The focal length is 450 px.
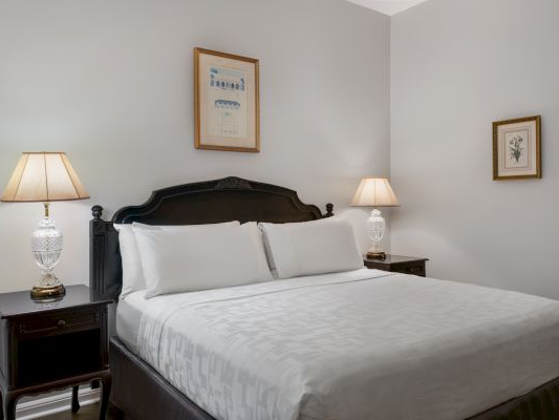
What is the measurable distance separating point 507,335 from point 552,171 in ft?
5.96

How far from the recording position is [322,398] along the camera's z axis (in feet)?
4.22

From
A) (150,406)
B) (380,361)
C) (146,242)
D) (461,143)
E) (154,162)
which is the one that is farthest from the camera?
(461,143)

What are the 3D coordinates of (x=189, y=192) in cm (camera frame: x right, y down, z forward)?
(-60, -12, 304)

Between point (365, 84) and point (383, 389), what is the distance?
323cm

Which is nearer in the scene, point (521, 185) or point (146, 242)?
point (146, 242)

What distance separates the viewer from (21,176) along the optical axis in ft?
7.34

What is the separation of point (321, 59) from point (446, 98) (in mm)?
1096

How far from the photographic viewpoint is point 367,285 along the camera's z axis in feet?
8.66

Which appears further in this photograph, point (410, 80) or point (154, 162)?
point (410, 80)

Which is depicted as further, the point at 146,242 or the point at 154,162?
the point at 154,162

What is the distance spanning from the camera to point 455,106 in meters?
3.72

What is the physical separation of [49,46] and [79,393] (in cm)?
200

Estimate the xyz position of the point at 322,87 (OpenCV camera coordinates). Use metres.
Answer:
(0.36, -1.03, 3.83)

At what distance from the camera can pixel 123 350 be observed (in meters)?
2.39

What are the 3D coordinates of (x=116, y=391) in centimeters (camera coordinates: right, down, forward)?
(-88, 98, 247)

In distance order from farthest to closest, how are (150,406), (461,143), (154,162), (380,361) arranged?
(461,143), (154,162), (150,406), (380,361)

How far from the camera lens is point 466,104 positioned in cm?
364

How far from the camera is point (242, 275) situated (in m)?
2.66

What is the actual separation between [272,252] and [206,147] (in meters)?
0.87

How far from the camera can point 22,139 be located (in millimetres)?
2520

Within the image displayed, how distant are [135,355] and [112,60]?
68.8 inches

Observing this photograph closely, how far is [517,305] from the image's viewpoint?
6.83 feet
